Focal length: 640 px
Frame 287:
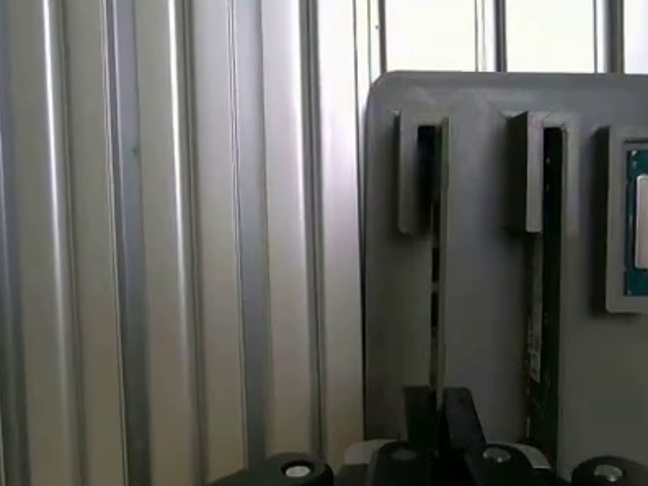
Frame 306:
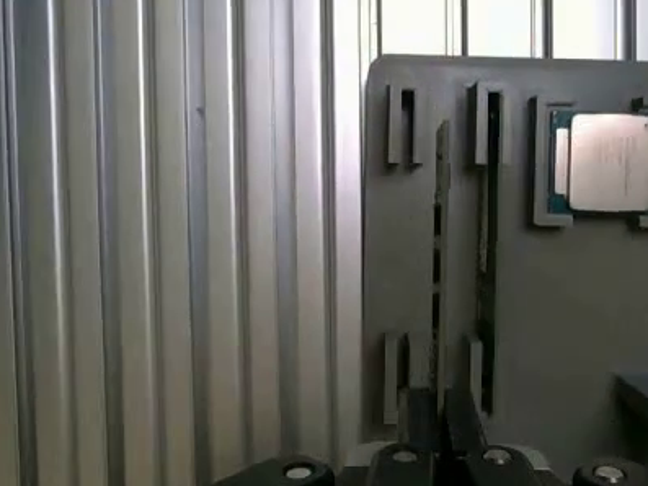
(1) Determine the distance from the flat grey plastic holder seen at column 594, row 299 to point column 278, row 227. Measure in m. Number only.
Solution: 0.148
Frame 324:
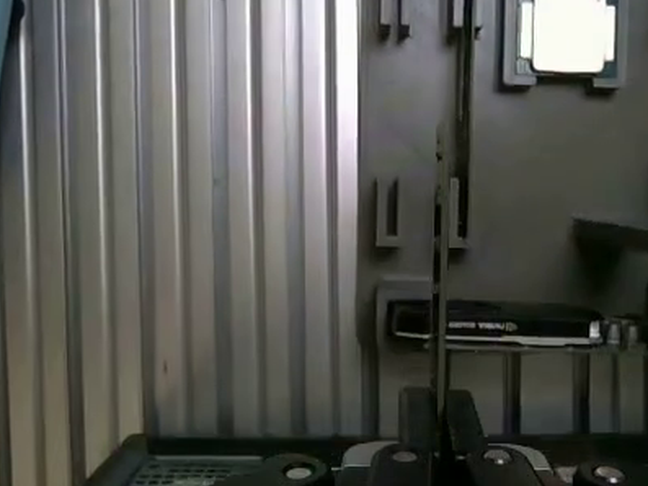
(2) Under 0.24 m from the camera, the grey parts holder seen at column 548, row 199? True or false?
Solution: False.
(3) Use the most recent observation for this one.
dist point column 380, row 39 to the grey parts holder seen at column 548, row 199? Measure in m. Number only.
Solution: 0.124
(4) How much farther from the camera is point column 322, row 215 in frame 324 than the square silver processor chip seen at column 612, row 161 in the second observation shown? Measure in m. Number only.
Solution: 0.084
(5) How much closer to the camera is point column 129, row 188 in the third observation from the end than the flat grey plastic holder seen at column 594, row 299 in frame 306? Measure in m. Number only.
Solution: 0.067
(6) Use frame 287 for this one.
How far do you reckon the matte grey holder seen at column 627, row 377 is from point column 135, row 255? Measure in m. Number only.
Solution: 0.166
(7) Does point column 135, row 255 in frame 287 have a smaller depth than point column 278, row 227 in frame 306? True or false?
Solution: True.
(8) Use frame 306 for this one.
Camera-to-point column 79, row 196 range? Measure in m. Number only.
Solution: 0.301
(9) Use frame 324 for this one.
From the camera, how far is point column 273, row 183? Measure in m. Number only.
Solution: 0.350
